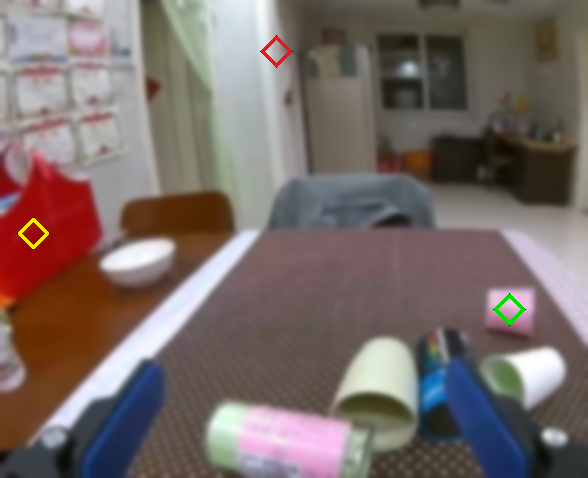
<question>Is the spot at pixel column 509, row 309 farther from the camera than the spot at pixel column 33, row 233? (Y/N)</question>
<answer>N.</answer>
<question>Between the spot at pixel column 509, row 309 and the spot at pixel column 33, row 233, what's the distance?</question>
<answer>Estimated: 3.3 ft.</answer>
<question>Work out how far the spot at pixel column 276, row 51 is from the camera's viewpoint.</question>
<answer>I'd say 7.9 ft.</answer>
